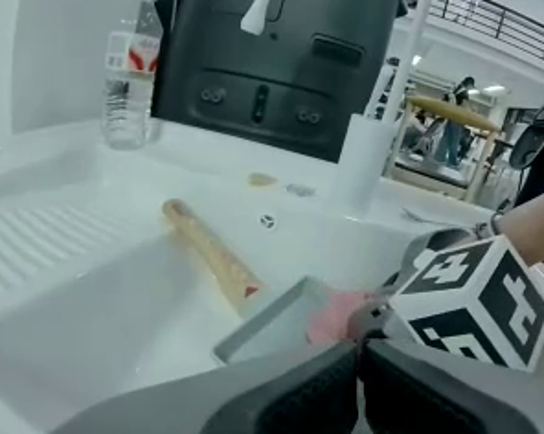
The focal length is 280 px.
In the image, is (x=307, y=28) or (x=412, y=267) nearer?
(x=412, y=267)

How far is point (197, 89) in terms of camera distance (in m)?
0.648

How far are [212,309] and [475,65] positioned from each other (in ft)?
20.317

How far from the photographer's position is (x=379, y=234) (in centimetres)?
31.3

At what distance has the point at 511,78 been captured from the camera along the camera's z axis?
3.743m

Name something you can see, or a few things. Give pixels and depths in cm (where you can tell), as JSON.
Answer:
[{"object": "pale wooden handle", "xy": [210, 254], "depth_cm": 32.5}, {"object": "clear water bottle", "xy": [131, 91]}]

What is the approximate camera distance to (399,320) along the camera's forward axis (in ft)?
0.517

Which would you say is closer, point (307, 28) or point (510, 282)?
point (510, 282)

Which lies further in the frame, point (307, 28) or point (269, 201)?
point (307, 28)

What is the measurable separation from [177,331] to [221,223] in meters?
0.140

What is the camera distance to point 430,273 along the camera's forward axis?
0.505 feet

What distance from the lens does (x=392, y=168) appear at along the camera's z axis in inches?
39.02

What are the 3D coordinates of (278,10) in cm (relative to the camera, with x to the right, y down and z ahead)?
(-1.1, -45.8, 54.3)

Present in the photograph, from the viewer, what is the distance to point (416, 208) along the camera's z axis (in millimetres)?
346

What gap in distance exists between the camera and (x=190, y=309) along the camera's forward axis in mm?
336

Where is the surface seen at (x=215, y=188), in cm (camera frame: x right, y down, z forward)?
(-7.2, -3.6, 36.5)

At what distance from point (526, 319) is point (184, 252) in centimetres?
34.3

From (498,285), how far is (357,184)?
228 mm
